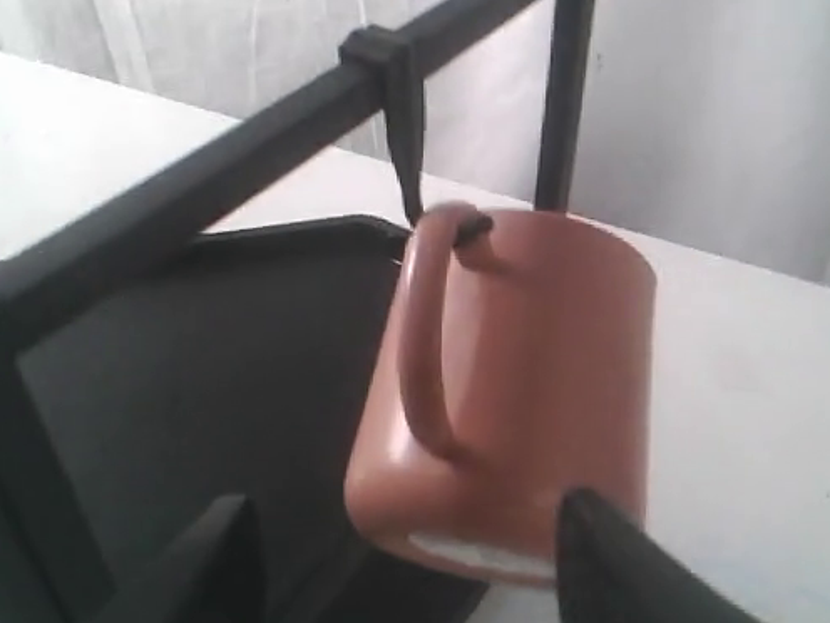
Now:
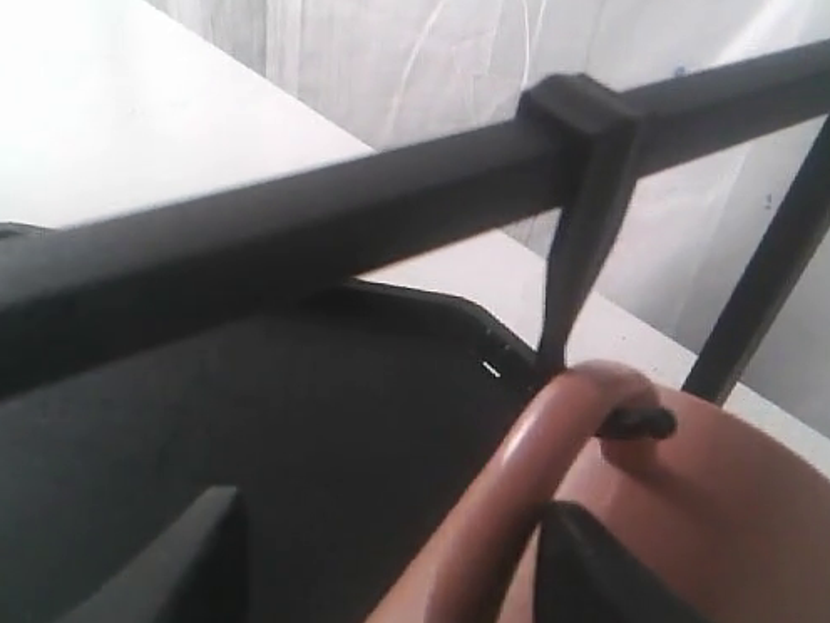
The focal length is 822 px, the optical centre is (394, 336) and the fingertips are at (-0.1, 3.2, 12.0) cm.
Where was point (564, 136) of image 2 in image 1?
[370, 67]
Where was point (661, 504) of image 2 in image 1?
[505, 287]
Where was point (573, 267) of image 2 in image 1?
[406, 151]
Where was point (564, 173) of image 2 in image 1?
[378, 90]
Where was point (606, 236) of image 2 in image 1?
[417, 125]
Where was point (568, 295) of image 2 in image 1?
[406, 167]
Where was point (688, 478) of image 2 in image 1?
[515, 263]
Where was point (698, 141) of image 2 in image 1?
[451, 48]
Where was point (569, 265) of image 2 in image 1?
[404, 151]
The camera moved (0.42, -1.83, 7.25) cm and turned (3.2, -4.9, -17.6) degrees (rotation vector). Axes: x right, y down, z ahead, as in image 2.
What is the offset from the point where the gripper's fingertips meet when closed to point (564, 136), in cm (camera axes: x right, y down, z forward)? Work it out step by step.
In image 1: (370, 67)
Lens distortion: small
With the camera's turn undone = (370, 67) rotated by (-3.2, 4.9, 17.6) degrees = (514, 131)
Parallax in x = 514 − 564 = -50 px
Pixels from centre = 514 − 394 = 120 px
Depth = (focal length × move right − pixels from centre × move ahead) / parallax = (822 × 0.42 − 120 × 7.25) / (-50) = (345.24 − 870) / (-50) = -524.76 / (-50) = 10.5 cm
Right of the camera = (x − centre x) × depth / focal length = (564 − 394) × 10.5 / 822 = 2.2 cm
Down from the camera = (y − centre y) × depth / focal length = (136 − 336) × 10.5 / 822 = -2.6 cm
Offset = (right, down, depth) − fingertips = (2.2, -2.6, 10.5) − (-0.1, 3.2, 12.0) = (2.3, -5.8, -1.5) cm
Is that point where the fingertips would close? no
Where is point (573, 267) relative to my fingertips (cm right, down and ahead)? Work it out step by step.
In image 1: (406, 151)
Lens distortion: small
With the camera's turn undone = (406, 151) rotated by (-3.2, 4.9, 17.6) degrees = (523, 220)
Parallax in x = 523 − 573 = -50 px
Pixels from centre = 523 − 394 = 129 px
Depth = (focal length × move right − pixels from centre × move ahead) / parallax = (822 × 0.42 − 129 × 7.25) / (-50) = (345.24 − 935.25) / (-50) = -590.01 / (-50) = 11.8 cm
Right of the camera = (x − centre x) × depth / focal length = (573 − 394) × 11.8 / 822 = 2.6 cm
Down from the camera = (y − centre y) × depth / focal length = (267 − 336) × 11.8 / 822 = -1.0 cm
Offset = (right, down, depth) − fingertips = (2.6, -1.0, 11.8) − (-0.1, 3.2, 12.0) = (2.7, -4.2, -0.2) cm
Is that point where the fingertips would close? no
